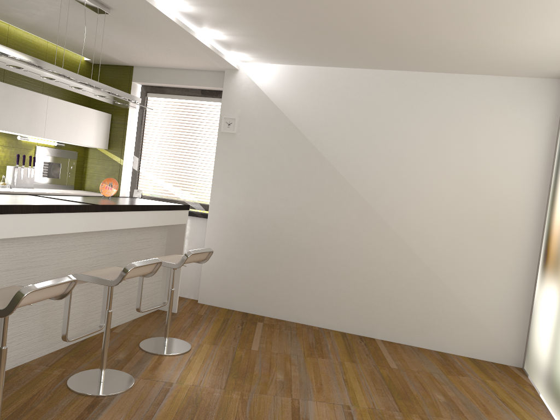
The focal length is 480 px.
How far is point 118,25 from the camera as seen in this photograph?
429 centimetres

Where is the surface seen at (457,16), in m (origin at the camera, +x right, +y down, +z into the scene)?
(1.23, -1.34, 3.36)

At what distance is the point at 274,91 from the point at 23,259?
3.09 metres

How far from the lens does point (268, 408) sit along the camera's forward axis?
10.3ft

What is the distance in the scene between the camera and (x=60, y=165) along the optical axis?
5.68 m

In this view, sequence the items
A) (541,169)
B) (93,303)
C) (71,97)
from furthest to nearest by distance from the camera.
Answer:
1. (71,97)
2. (541,169)
3. (93,303)

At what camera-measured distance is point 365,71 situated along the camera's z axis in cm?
502

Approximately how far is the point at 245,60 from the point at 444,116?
2.18 metres

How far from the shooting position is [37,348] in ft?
11.4

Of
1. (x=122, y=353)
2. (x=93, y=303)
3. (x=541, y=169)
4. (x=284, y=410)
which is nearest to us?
(x=284, y=410)

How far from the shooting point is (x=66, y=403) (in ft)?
9.43

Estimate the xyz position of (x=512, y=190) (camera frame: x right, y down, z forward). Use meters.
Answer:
(2.23, -0.19, 4.64)

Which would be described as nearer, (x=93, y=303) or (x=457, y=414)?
(x=457, y=414)

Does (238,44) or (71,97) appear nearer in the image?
(238,44)

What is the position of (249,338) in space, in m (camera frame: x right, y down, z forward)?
(-0.28, 1.20, 4.50)

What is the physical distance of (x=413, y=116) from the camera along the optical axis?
4.89m

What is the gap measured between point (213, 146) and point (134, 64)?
1.35 m

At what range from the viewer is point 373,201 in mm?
5005

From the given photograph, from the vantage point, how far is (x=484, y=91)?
4.70 meters

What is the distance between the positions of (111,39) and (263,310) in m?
3.20

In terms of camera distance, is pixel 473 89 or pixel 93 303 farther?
pixel 473 89

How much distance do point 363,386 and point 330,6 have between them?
111 inches

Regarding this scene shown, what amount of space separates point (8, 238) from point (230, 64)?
2970mm
